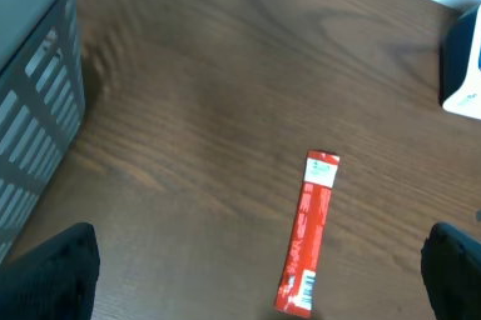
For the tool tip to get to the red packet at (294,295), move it 3 centimeters right, 26 centimeters down and 19 centimeters forward.
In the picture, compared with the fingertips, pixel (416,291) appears lower.
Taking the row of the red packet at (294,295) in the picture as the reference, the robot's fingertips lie above it.
